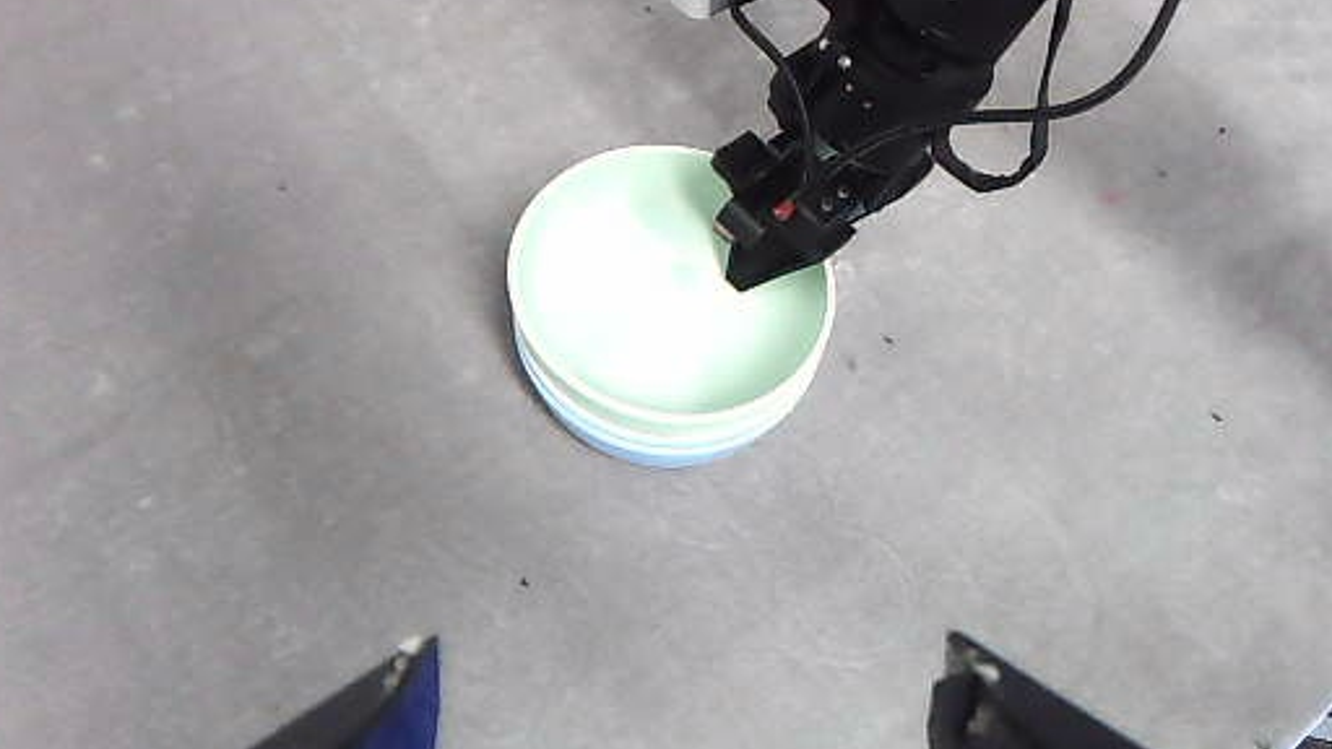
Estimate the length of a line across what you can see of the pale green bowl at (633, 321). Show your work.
Physical span ≈ 14.7 cm
Edge pixels: (545, 191), (784, 414)
Apparent span = √((784 - 545)² + (414 - 191)²) = 327 px
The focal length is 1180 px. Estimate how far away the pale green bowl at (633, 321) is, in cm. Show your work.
Depth = focal length · physical span / apparent span = 1180 · 14.7 / 327 = 53.0 cm
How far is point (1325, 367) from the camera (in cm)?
60.5
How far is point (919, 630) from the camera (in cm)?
52.1
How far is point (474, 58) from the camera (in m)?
0.64
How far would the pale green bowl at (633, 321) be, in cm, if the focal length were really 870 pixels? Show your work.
Depth = focal length · physical span / apparent span = 870 · 14.7 / 327 = 39.1 cm
